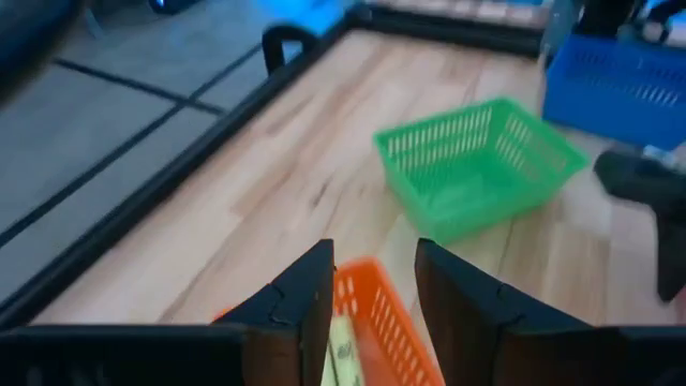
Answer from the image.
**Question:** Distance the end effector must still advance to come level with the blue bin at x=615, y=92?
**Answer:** around 10.3 in

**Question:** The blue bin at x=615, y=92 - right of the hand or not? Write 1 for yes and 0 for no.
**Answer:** 1

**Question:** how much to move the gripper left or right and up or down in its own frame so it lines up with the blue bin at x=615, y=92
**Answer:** right by 10.2 in and up by 1.4 in

